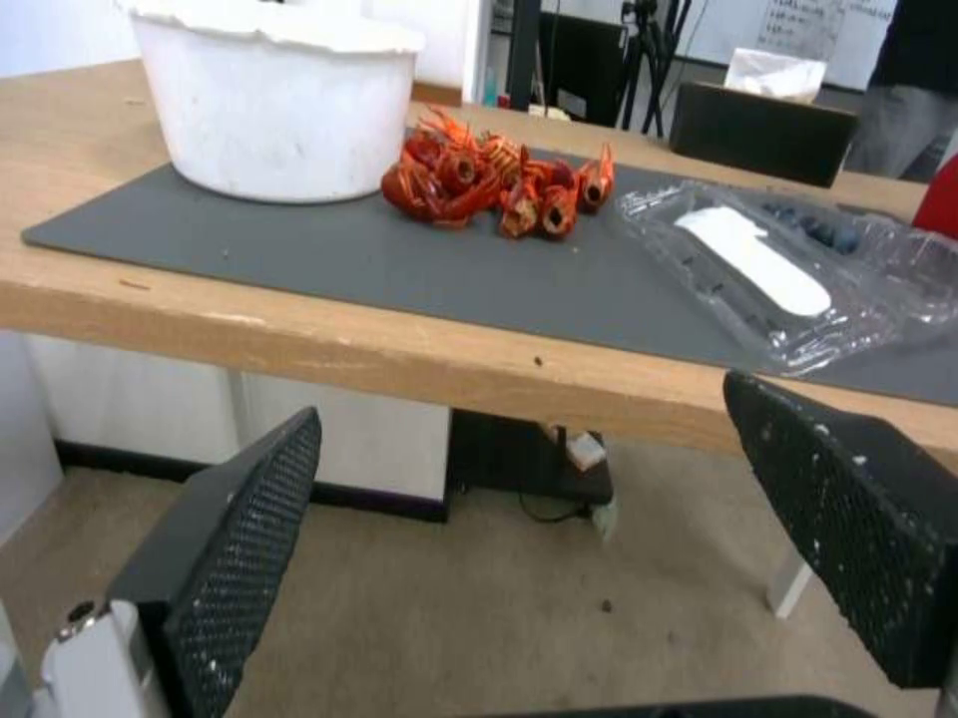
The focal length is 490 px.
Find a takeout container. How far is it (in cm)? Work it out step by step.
Location: (280, 101)
Endpoints: (151, 88), (405, 115)
Size in the image = sqrt((405 - 151)^2 + (115 - 88)^2) = 255 px
Actual size: about 17.7 cm
Distance = focal length * actual size / size in the image = 490 * 17.7 / 255 = 34.0 cm
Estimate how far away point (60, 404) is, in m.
1.158
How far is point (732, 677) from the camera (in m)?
1.000
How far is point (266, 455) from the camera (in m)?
0.092
